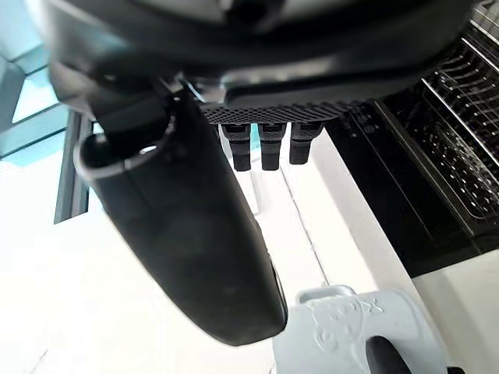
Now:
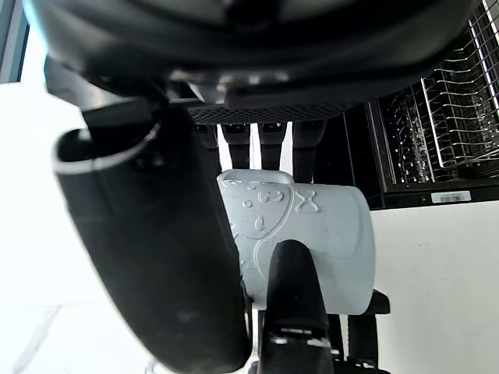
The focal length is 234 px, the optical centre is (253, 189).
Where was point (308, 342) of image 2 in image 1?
out of view
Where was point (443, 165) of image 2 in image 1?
out of view
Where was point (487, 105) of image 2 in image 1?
out of view
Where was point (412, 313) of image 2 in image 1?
out of view
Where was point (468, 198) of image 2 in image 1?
out of view
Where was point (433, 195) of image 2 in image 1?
out of view
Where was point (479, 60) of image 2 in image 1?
out of view
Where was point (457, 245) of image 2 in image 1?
out of view
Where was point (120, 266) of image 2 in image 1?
on the gripper
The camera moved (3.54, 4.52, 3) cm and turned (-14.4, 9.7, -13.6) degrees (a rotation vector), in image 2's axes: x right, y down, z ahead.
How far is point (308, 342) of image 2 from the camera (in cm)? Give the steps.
In image 1: out of view, so can't triangulate
Depth by eye ~ 6.5 cm
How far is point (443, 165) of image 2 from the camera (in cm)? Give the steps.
In image 1: out of view, so can't triangulate
Depth by eye ~ 36.5 cm
